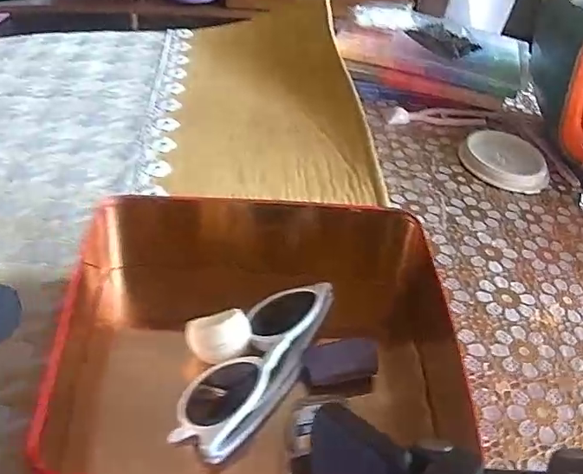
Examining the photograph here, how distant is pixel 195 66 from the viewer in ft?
2.09

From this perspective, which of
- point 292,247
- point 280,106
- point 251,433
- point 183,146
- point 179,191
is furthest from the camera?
point 280,106

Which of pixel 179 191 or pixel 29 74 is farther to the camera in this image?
pixel 29 74

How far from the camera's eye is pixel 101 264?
0.35 metres

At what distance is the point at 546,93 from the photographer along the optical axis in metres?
0.55

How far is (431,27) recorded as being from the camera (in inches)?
24.00

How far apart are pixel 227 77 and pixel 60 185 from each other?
226 millimetres

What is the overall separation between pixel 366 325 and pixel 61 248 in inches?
7.93

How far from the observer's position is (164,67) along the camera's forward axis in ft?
2.06

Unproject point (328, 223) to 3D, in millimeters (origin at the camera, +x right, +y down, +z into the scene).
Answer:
(21, -8, 367)

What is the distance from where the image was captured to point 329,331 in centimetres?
37.0

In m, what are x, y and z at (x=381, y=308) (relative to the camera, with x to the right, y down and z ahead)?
(0.055, 0.042, 0.383)

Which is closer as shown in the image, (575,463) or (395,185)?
(575,463)

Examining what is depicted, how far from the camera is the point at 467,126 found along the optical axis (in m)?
0.59

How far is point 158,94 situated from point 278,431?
37.2 cm

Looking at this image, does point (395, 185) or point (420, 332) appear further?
point (395, 185)

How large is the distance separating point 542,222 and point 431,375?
0.720 ft

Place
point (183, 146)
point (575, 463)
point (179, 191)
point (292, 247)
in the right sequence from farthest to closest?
point (183, 146) → point (179, 191) → point (292, 247) → point (575, 463)

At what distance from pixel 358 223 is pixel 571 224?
22.4 centimetres

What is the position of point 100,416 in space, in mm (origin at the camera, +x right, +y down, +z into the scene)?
(-93, 90, 305)

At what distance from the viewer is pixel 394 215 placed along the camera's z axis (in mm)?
362

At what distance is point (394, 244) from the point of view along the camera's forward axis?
1.219 feet

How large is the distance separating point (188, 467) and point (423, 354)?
0.452ft
